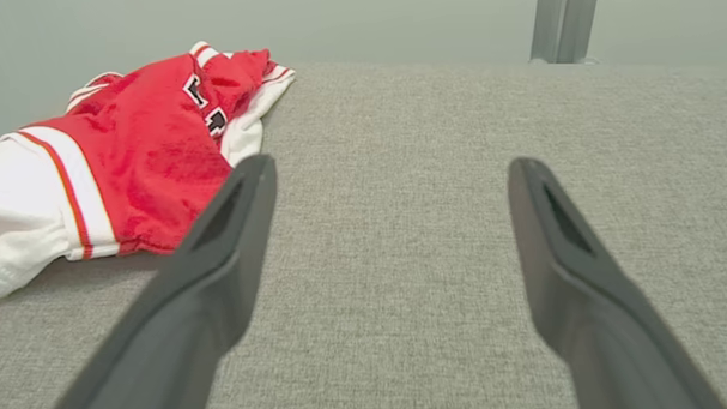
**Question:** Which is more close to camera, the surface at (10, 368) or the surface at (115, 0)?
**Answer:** The surface at (10, 368)

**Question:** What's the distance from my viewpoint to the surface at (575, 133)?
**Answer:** 354 mm

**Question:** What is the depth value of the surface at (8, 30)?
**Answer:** 776 mm

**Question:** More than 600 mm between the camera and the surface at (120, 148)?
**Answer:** No

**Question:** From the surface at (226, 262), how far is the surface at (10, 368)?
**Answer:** 212 mm

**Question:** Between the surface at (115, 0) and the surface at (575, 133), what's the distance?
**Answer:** 642 mm

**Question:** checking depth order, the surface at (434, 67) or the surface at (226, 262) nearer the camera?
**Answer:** The surface at (226, 262)

